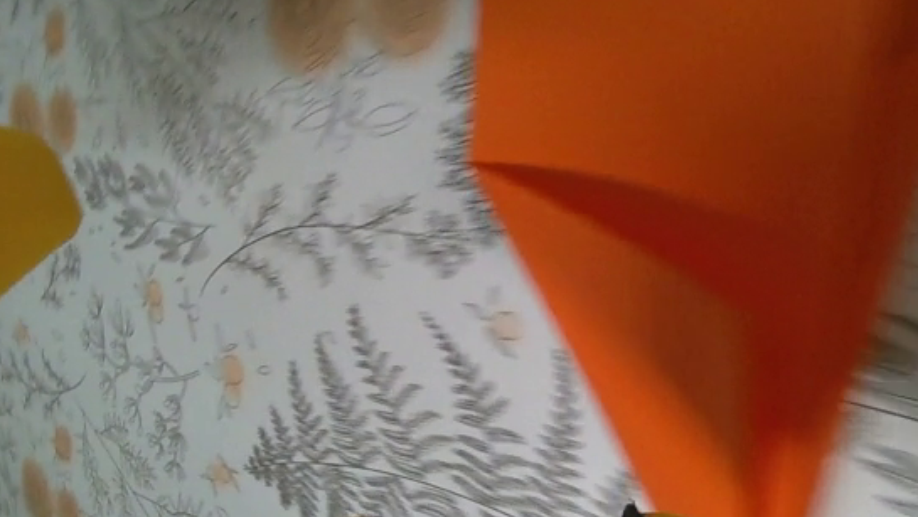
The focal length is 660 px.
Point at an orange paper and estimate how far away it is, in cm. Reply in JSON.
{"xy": [716, 68], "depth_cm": 13.2}
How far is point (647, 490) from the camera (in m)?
0.148
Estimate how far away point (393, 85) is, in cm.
18.2
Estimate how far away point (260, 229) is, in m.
0.224
